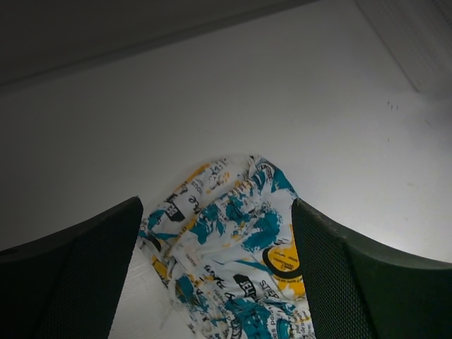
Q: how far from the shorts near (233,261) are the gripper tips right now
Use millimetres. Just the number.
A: 280
